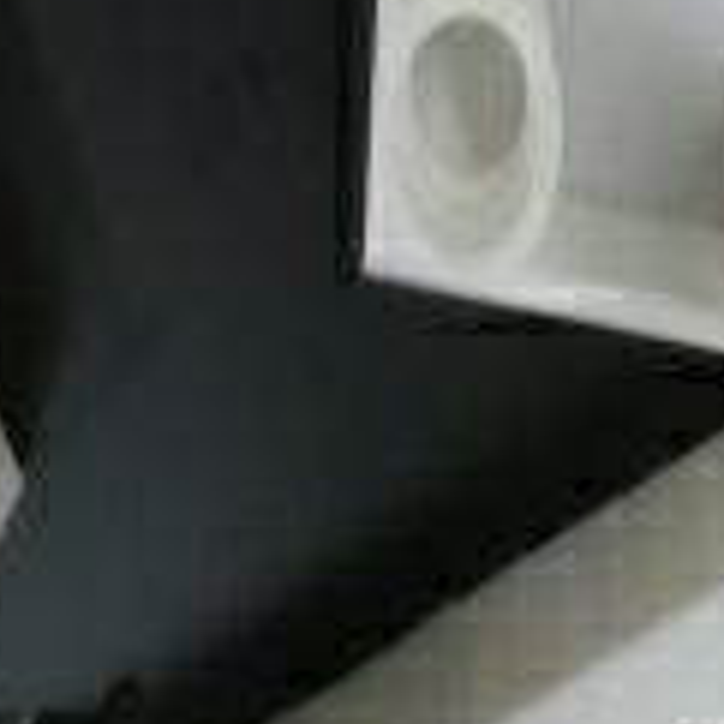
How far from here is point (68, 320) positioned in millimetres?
210

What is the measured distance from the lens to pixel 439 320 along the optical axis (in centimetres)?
20.0

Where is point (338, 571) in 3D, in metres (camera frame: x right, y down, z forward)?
(-0.005, 0.027, 0.219)

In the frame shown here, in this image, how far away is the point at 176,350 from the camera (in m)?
0.209

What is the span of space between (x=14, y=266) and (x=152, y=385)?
0.030m

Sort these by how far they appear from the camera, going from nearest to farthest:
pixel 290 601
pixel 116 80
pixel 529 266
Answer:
pixel 529 266 < pixel 116 80 < pixel 290 601

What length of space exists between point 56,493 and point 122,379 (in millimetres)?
23

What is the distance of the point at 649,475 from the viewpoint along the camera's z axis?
0.205 m

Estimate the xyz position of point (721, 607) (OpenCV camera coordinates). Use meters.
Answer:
(0.071, 0.028, 0.183)

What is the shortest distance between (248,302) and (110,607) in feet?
0.182

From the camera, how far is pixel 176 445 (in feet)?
0.705

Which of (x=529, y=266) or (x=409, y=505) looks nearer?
(x=529, y=266)

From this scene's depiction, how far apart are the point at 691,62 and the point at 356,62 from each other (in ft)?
0.219

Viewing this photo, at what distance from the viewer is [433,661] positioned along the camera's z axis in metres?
0.212

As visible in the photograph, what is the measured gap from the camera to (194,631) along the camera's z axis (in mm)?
227

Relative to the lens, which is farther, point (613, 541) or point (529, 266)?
point (613, 541)

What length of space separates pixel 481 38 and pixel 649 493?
2.71 inches

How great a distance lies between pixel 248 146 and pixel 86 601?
0.245 feet

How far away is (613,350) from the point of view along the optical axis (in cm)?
19.7

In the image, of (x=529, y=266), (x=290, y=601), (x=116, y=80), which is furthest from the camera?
(x=290, y=601)

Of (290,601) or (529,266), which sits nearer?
(529,266)

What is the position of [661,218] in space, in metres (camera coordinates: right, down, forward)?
(0.061, -0.017, 0.188)

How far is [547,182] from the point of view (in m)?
0.160
